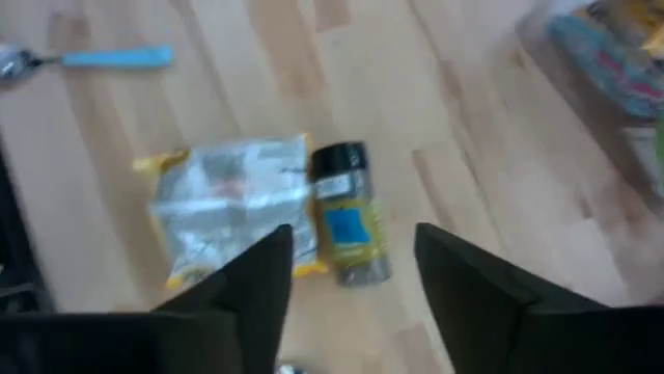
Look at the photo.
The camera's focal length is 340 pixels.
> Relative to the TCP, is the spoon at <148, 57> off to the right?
Nope
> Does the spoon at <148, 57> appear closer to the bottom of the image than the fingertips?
Nope.
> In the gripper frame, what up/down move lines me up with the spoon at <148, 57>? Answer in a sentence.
The up/down move of the end effector in its own frame that lines it up with the spoon at <148, 57> is 5.8 cm up.
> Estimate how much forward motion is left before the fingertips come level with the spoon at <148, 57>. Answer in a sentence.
Only counting the approach direction, the spoon at <148, 57> is forward of the fingertip plane by 20.8 cm.
